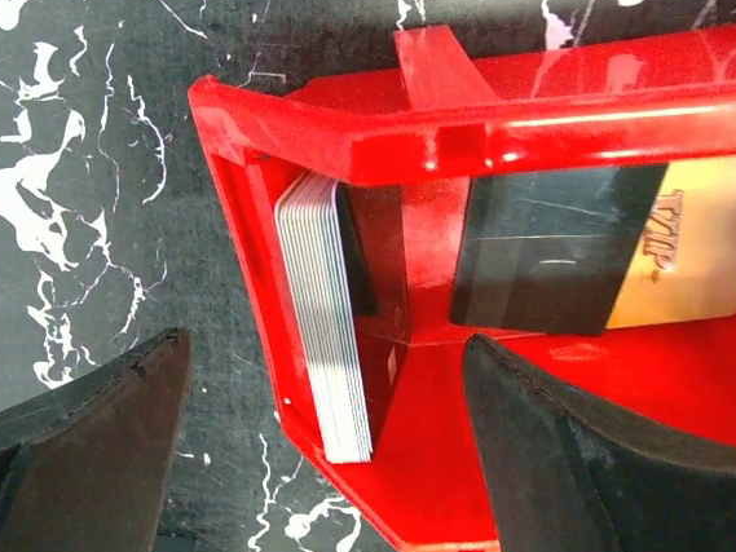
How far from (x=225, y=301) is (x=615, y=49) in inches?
5.62

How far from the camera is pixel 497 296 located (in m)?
0.193

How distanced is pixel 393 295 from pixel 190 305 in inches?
2.89

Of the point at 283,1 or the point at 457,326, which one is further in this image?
the point at 457,326

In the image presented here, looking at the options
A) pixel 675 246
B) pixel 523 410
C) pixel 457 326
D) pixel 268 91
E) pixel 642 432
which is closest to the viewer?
pixel 642 432

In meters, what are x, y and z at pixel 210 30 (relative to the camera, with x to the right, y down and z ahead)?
(-0.043, -0.066, 0.148)

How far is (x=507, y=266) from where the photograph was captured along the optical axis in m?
0.187

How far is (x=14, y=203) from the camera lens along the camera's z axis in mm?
176

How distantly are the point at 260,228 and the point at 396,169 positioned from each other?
0.057 meters

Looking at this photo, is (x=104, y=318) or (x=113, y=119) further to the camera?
(x=104, y=318)

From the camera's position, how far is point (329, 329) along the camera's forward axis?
135 mm

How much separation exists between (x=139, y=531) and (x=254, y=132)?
3.29 inches

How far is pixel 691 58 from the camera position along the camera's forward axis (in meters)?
0.135

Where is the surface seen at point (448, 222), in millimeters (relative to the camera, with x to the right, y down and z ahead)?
(25, -17, 179)

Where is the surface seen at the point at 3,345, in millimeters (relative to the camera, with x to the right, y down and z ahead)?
(-143, 27, 209)

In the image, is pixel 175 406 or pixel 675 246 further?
pixel 675 246

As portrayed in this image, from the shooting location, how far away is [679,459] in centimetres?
7.0

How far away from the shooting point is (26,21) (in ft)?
0.476

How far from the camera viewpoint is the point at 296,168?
0.127 m

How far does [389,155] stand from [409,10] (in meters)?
0.080

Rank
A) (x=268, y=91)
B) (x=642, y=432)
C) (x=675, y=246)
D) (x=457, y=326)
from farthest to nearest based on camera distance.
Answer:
(x=457, y=326) > (x=675, y=246) > (x=268, y=91) > (x=642, y=432)

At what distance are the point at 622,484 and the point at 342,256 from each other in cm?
7.2

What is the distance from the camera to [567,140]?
8.5cm
